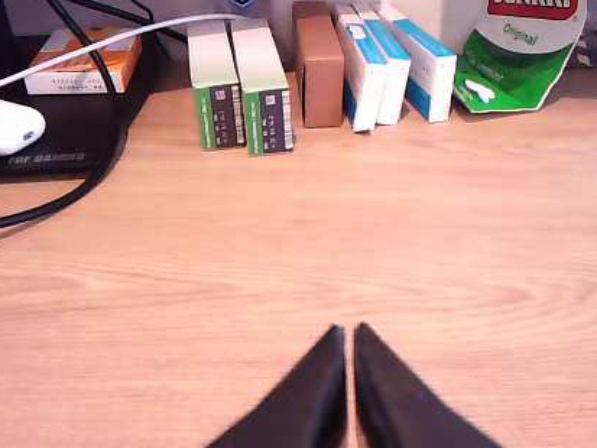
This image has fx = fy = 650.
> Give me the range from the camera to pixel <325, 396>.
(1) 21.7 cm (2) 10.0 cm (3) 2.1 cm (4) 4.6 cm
2
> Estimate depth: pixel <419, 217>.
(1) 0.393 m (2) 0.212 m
1
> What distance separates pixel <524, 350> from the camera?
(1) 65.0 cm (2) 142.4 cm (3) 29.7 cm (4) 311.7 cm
3
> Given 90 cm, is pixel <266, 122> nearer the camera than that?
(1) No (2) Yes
2
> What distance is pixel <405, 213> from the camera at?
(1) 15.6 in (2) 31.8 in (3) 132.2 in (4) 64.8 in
1
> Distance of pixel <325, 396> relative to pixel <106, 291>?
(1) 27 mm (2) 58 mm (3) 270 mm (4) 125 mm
3
